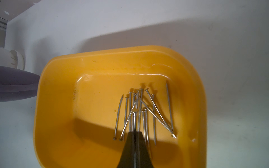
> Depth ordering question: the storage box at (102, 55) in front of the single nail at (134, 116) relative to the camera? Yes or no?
Yes
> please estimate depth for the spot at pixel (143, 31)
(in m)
0.166m
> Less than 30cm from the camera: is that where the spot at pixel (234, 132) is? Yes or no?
Yes
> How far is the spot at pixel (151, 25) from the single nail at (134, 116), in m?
0.146m
